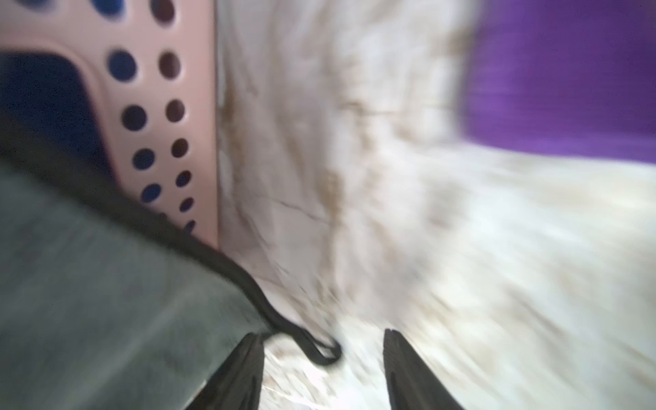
Q1. what sideways move puts the gripper in line with the dishcloth at column 568, row 81?
A1. 0.055 m right

Q2. what sideways move puts the gripper in line with the pink perforated basket at column 199, row 106?
A2. 0.049 m left

Q3. Along the gripper's pointing direction, how far is the fingertip plane from the pink perforated basket at column 199, row 106?
A3. 0.035 m

Q4. In this wrist-cam shot, should you move up or down to point straight at the pink perforated basket at column 199, row 106?
A4. Up

Q5. Robot, how far up or down in your own frame do you need to shift to line up with the dishcloth at column 568, row 81?
A5. 0.089 m up

